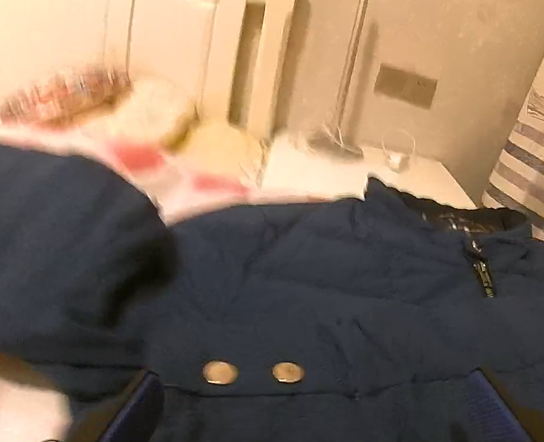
| the point at (314,218) rearward offset from the point at (431,399) | 129 mm |
| the point at (434,189) rearward offset from the point at (247,304) | 605 mm |
| the point at (313,162) rearward offset from the point at (538,251) | 526 mm |
| depth to the point at (411,275) | 258 mm |
